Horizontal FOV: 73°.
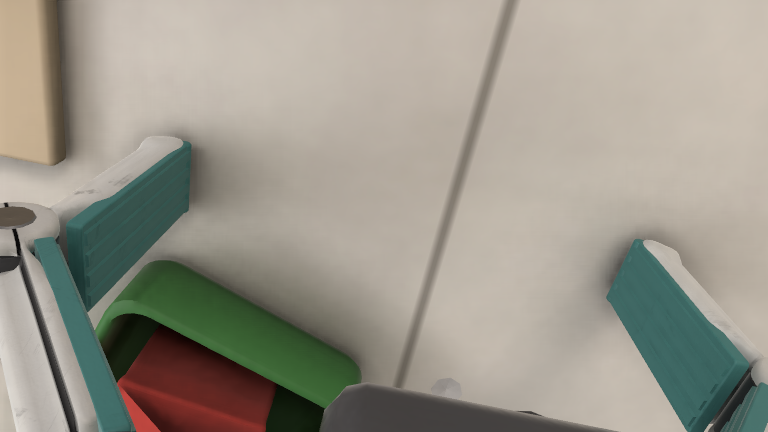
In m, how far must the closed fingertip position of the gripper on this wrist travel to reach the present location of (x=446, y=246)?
0.017

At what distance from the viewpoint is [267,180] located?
0.170 m

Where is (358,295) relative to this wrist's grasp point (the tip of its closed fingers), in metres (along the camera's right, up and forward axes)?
(-0.018, -0.027, 0.016)

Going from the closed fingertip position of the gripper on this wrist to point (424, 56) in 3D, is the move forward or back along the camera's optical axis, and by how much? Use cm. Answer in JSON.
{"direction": "back", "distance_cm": 2.1}

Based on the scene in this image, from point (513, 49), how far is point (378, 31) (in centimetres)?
3.9

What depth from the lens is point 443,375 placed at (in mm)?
203

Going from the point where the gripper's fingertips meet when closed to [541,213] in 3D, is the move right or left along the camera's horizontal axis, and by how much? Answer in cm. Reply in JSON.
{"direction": "right", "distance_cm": 4.4}

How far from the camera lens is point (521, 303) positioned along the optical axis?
187 millimetres

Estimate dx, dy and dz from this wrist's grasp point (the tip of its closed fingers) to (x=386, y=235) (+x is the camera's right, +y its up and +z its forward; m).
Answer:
(-0.007, -0.005, 0.005)

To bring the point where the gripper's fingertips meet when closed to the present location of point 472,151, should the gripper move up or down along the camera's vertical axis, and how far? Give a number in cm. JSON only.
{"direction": "up", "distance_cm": 2.2}

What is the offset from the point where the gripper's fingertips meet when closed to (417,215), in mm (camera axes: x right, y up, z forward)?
(3, 2, 1)

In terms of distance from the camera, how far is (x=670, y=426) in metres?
0.210

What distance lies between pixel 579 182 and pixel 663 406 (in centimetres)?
10.6

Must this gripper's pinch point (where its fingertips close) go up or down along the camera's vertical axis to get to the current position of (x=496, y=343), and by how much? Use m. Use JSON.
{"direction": "down", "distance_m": 0.046}

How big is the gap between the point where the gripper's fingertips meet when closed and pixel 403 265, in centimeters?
1.8

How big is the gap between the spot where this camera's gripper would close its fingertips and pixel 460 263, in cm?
2.5

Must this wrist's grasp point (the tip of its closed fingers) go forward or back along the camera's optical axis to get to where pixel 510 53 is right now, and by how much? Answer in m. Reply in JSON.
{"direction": "back", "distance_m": 0.022}

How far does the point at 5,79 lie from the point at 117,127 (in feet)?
0.102

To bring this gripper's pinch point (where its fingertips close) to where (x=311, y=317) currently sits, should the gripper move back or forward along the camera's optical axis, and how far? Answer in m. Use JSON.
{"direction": "forward", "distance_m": 0.021}

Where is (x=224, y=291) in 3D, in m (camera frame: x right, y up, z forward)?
(-0.056, -0.026, 0.183)
